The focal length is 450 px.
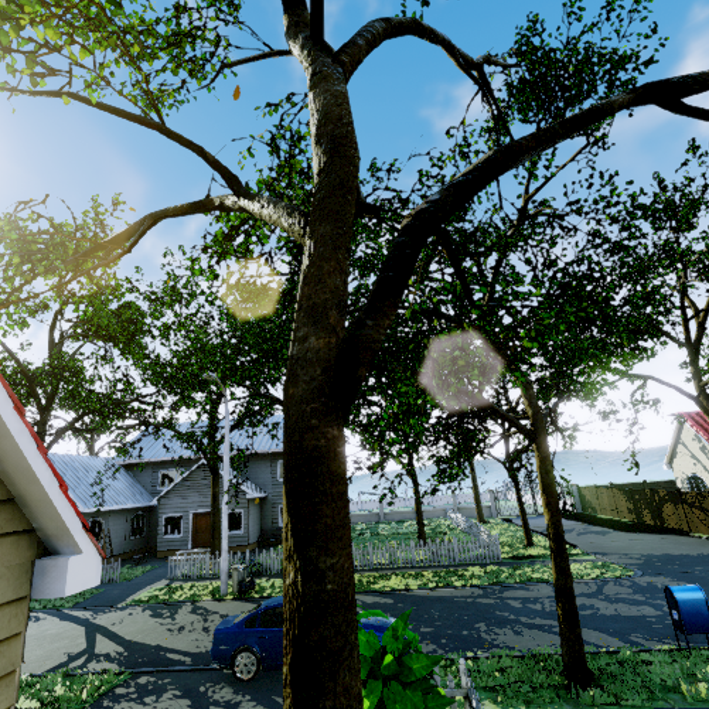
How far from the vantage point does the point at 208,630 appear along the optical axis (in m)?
14.5

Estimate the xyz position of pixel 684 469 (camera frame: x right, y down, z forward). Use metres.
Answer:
(22.44, 7.65, 32.27)

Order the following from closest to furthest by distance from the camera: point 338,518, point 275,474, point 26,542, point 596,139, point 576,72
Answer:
point 338,518, point 26,542, point 596,139, point 576,72, point 275,474

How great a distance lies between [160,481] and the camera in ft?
111

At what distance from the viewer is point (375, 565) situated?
22.2 meters

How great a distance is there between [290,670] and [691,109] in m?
4.83

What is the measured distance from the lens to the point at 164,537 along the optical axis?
29.8 metres

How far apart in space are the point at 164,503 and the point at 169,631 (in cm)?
1715

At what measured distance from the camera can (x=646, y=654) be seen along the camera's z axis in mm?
10736

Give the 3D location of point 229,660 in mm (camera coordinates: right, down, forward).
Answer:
(-2812, 6782, 10560)

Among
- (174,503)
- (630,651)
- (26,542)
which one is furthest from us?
(174,503)

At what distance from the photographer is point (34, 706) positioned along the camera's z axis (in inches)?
377

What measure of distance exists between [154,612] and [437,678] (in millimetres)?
13837

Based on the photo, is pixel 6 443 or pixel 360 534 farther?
pixel 360 534

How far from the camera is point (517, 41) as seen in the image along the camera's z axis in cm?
886

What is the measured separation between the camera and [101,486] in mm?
28947

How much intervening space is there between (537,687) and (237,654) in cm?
629

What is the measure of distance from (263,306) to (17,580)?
5.30 metres

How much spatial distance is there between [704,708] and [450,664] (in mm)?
4660

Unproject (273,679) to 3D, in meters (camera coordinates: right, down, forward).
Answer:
(-1.80, 7.11, 10.46)

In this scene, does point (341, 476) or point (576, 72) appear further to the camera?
point (576, 72)

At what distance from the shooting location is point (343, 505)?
9.15 ft

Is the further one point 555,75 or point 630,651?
point 630,651
